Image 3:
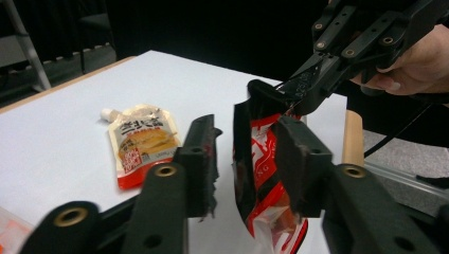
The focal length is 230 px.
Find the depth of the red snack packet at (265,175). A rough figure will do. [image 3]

0.12 metres

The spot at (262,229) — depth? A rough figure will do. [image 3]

0.13 metres

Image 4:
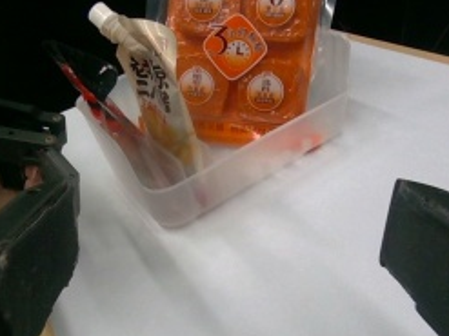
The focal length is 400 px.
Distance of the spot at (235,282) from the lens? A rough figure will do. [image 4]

0.28 metres

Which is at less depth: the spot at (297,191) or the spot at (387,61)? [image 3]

the spot at (297,191)

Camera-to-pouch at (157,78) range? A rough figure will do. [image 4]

0.29 metres

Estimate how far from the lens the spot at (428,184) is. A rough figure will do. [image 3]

1.11 metres

